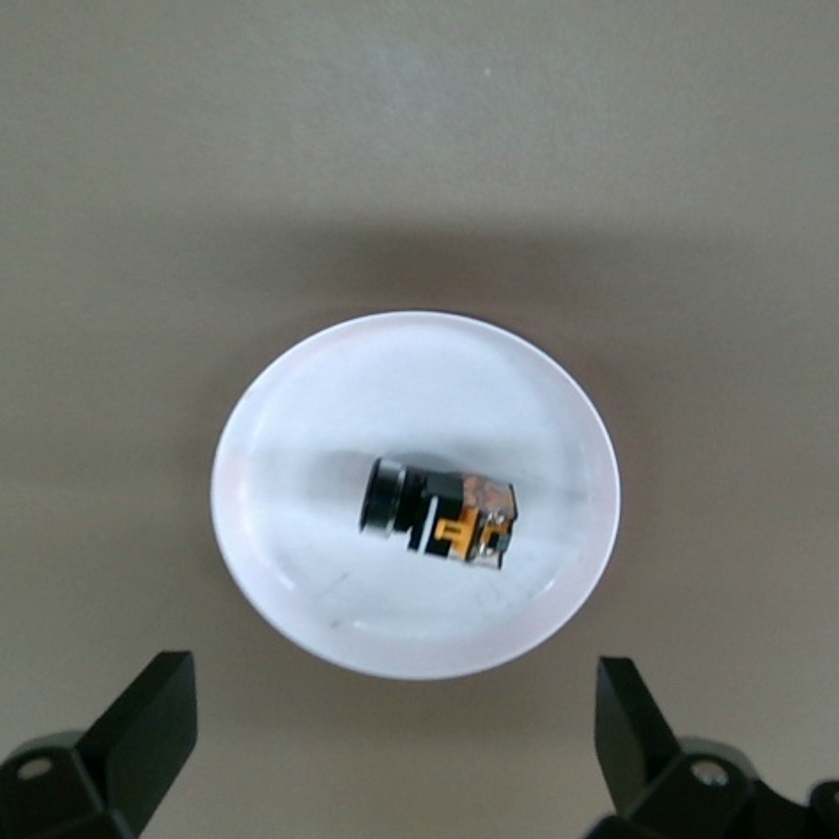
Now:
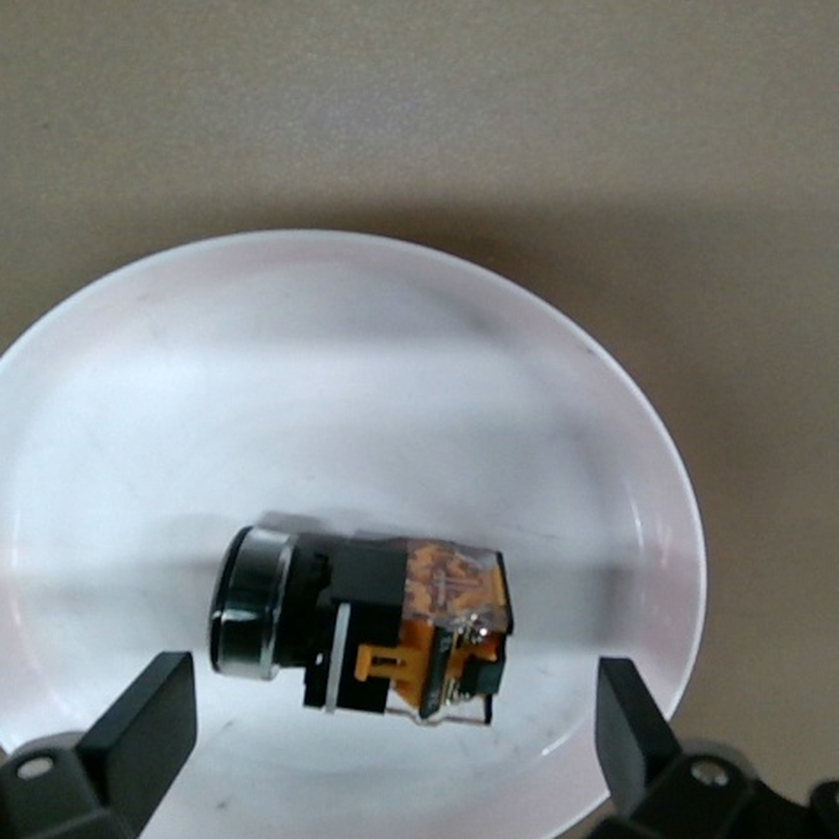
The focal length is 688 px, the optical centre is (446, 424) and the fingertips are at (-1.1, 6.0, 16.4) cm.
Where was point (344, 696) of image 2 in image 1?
[428, 546]
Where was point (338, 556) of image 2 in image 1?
[429, 476]
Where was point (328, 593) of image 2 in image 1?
[425, 491]
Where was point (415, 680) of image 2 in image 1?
[464, 541]
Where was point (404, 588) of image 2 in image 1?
[462, 494]
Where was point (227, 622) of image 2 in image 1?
[372, 506]
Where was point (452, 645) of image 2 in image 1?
[485, 524]
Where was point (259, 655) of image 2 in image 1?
[386, 524]
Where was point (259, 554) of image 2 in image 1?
[388, 473]
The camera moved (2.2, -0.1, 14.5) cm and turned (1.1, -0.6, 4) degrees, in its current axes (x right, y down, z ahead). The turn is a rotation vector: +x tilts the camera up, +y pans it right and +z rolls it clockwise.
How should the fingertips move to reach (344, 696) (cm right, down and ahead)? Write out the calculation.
In image 1: (428, 546)
Lens distortion: small
Corrected for the turn = (428, 546) rotated by (-1.1, 0.6, -4) degrees = (444, 560)
Disparity in y = 560 - 696 = -136 px
Pixels from centre = 560 - 424 = 136 px
Depth = (focal length × move down - pixels from centre × move ahead) / disparity = (688 × (-0.1) - 136 × 14.5) / (-136) = (-68.8 - 1972) / (-136) = -2040.8 / (-136) = 15.0 cm
Right of the camera = (x - centre x) × depth / focal length = (344 - 446) × 15.0 / 688 = -2.2 cm
Down from the camera = (y - centre y) × depth / focal length = (696 - 424) × 15.0 / 688 = 5.9 cm
From the fingertips = (right, down, depth) - fingertips = (-2.2, 5.9, 15.0) - (-1.1, 6.0, 16.4) = (-1.1, -0.1, -1.4) cm
Between the fingers? yes
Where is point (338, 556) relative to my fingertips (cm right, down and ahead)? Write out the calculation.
In image 1: (429, 476)
Lens distortion: small
Corrected for the turn = (429, 476) rotated by (-1.1, 0.6, -4) degrees = (440, 490)
Disparity in x = 440 - 338 = 102 px
Pixels from centre = 440 - 446 = -6 px
Depth = (focal length × move right - pixels from centre × move ahead) / disparity = (688 × 2.2 - (-6) × 14.5) / 102 = (1513.6 - (-87)) / 102 = 1600.6 / 102 = 15.7 cm
Right of the camera = (x - centre x) × depth / focal length = (338 - 446) × 15.7 / 688 = -2.5 cm
Down from the camera = (y - centre y) × depth / focal length = (556 - 424) × 15.7 / 688 = 3.0 cm
From the fingertips = (right, down, depth) - fingertips = (-2.5, 3.0, 15.7) - (-1.1, 6.0, 16.4) = (-1.4, -3.0, -0.7) cm
Between the fingers? no
